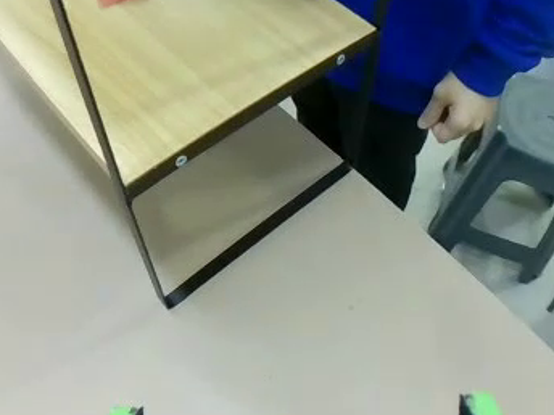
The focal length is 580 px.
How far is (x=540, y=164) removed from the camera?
1135mm

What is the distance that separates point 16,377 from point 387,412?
28.4 centimetres

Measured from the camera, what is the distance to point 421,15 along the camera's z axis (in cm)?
60.0

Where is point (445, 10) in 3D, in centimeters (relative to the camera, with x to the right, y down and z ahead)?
(17.9, -21.3, 58.0)

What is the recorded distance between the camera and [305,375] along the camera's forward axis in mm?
415

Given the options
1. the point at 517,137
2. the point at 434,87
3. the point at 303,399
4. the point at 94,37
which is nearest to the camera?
the point at 94,37

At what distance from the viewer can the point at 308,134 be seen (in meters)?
0.54

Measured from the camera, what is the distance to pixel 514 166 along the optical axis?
3.835ft

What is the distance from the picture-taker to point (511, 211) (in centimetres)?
148.9

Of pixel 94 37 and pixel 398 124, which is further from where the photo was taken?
pixel 398 124

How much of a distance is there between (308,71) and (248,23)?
0.06m

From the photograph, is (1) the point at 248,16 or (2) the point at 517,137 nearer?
(1) the point at 248,16

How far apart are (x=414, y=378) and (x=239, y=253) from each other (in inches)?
6.70

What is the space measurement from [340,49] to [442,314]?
222 millimetres

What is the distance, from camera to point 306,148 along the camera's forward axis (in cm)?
52.9

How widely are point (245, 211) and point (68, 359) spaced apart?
0.19 m

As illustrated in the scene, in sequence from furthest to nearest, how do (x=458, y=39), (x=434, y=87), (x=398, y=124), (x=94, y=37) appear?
1. (x=398, y=124)
2. (x=434, y=87)
3. (x=458, y=39)
4. (x=94, y=37)

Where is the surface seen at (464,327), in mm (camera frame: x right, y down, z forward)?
(149, 94, 437)

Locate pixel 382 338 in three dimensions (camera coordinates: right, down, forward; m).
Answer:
(0.081, 0.100, 0.431)

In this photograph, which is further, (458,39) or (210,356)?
(458,39)

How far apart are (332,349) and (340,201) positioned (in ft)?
0.44

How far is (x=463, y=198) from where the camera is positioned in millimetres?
1320

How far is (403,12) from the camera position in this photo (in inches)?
23.97
